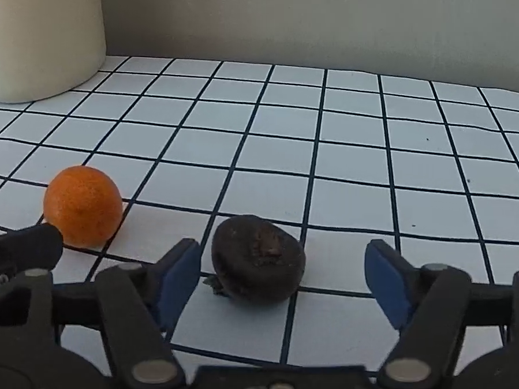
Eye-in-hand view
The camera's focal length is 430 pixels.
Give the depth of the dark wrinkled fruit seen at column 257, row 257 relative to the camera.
~6.6 in
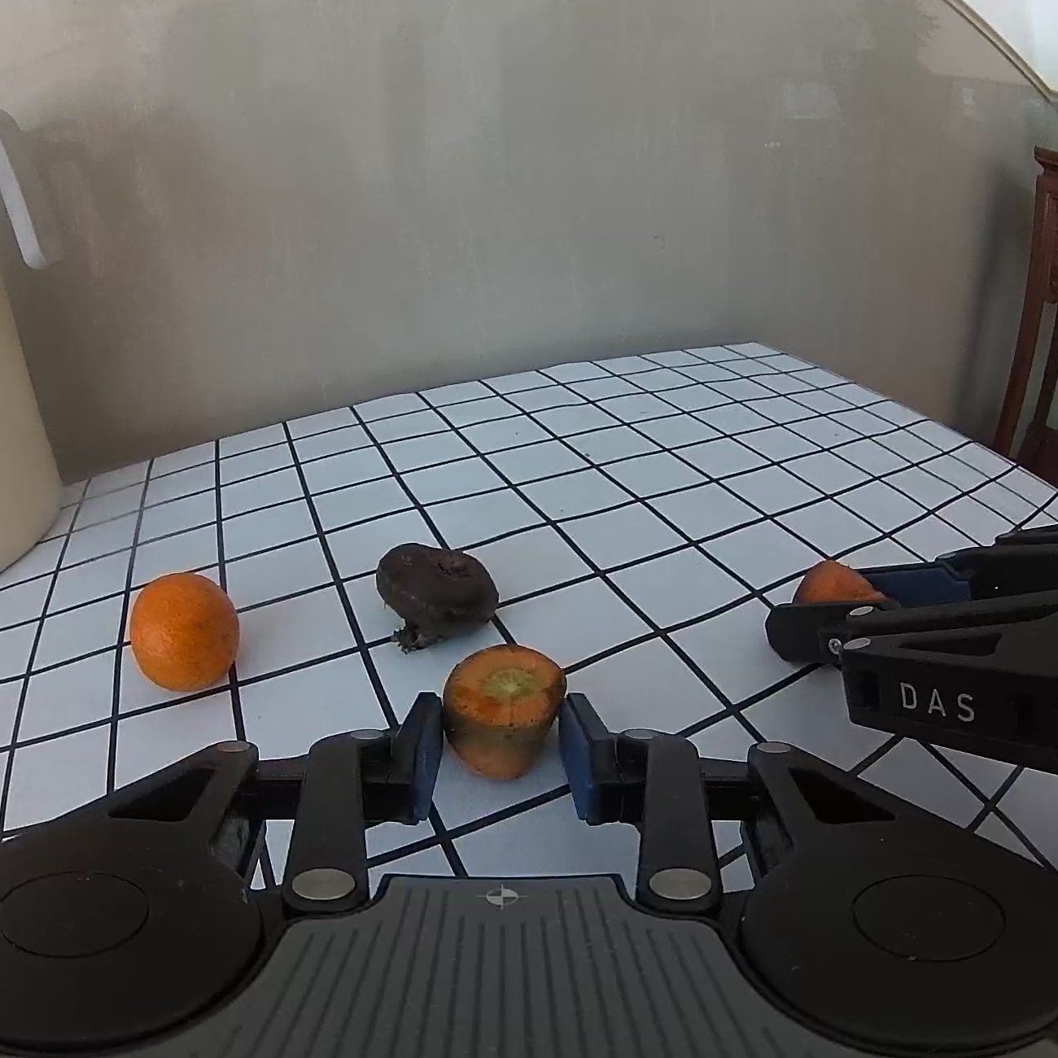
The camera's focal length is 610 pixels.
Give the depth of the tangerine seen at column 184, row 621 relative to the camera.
~6.7 in
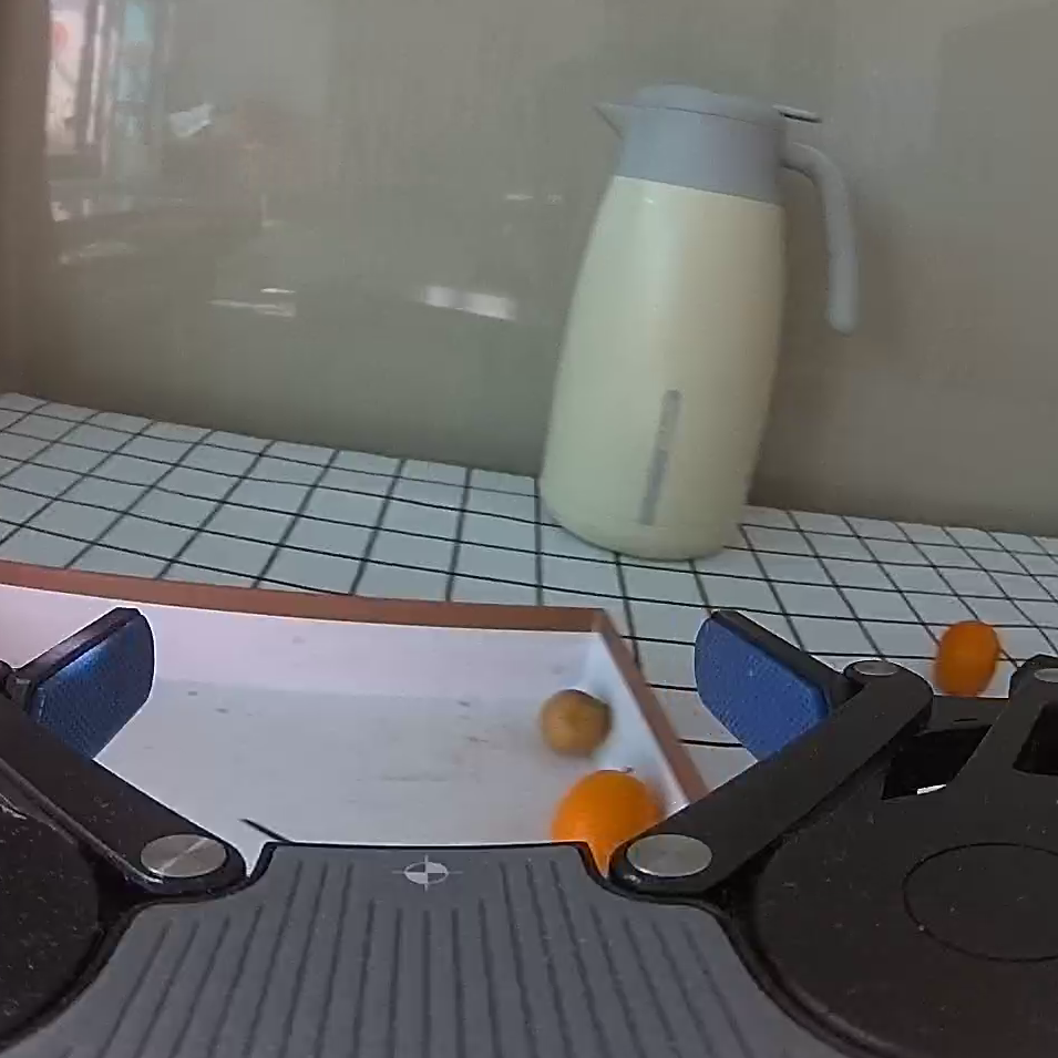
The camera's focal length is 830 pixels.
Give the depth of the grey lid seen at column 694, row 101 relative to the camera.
~16.3 in
